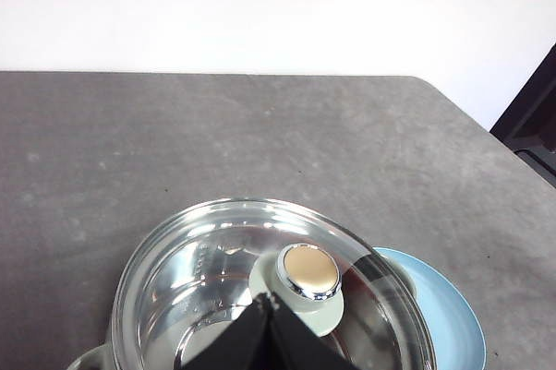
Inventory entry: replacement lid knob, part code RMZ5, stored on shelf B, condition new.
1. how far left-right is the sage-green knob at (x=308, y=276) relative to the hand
right by 2.7 cm
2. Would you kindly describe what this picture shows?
A shiny metal vessel with a clear, metal-rimmed lid and a knob on top sits on a grey surface, with a light blue dish beside it and part of a black gripper at the bottom.
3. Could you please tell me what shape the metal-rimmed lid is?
Round
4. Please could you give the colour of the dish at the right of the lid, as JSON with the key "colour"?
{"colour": "light blue"}
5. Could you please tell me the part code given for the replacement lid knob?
RMZ5
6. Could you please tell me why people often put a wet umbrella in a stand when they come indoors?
A stand catches the drips so the floor stays dry.
